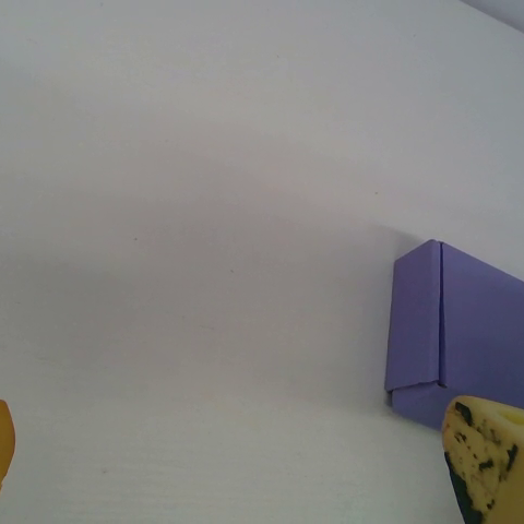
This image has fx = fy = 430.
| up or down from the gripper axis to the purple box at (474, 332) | Down. |
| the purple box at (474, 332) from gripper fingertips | 23.8 cm. |
